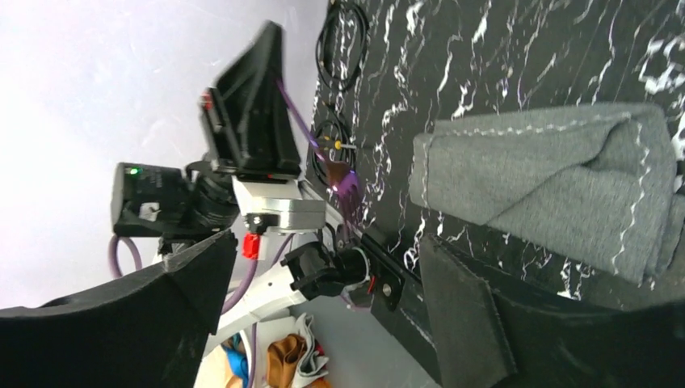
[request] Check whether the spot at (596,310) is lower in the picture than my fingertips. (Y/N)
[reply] Y
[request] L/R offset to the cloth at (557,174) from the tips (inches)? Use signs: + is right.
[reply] 8.3
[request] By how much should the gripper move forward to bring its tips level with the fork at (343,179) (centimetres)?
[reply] 7.9
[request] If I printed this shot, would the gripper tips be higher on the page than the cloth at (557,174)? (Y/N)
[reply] N
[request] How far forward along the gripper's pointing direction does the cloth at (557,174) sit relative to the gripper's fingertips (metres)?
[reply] 0.140
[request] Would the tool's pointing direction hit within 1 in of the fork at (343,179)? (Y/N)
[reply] N
